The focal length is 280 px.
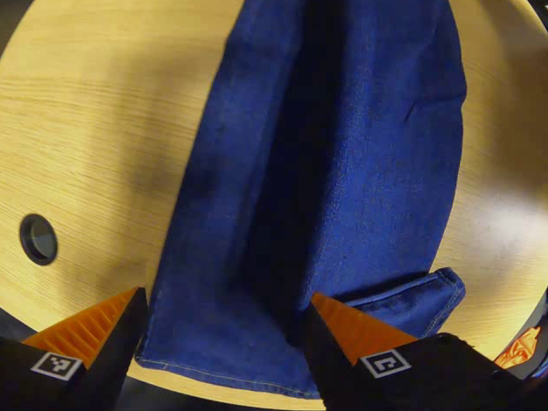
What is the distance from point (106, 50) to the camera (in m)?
0.143

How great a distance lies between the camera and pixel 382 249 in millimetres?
166

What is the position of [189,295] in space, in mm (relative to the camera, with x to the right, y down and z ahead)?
(-50, 65, 162)

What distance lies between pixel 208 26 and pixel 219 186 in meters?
0.121

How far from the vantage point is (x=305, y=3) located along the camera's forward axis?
0.139 m

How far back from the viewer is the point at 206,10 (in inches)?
5.59

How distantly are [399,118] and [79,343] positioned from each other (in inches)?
8.21

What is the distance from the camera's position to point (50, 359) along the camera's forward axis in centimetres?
5.6

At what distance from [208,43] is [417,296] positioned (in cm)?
23.7

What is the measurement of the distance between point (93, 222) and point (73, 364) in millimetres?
125

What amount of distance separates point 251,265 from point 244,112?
0.331 feet

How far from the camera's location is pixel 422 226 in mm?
167

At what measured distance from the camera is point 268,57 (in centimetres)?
14.6

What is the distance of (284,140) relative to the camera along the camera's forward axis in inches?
5.97

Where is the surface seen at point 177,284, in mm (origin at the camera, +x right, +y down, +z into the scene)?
(-58, 58, 161)

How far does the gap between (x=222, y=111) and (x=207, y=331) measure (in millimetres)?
158

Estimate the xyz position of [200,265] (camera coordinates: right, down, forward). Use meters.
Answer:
(-0.043, 0.042, 0.160)

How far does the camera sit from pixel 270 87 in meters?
0.148
